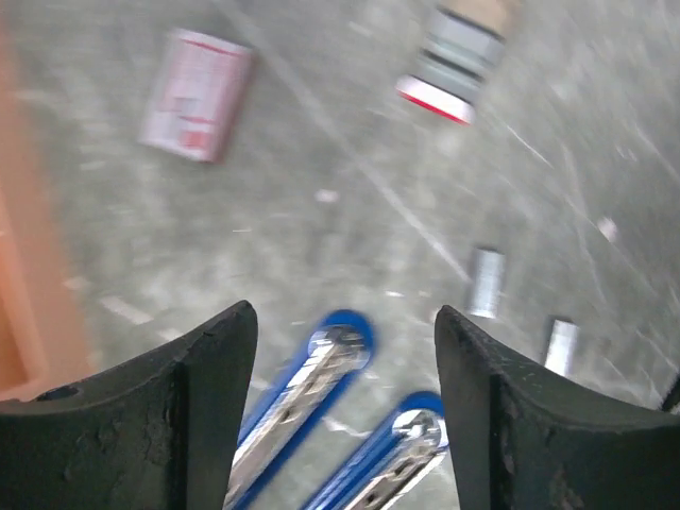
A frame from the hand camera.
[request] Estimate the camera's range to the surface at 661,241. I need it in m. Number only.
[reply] 0.244
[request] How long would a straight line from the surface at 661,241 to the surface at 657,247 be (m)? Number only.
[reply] 0.004
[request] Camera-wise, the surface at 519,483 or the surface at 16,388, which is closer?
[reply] surface at 519,483
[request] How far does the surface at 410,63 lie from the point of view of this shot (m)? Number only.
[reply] 0.259
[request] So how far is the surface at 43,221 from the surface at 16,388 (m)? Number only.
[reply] 0.099
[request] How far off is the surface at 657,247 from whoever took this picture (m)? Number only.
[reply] 0.244
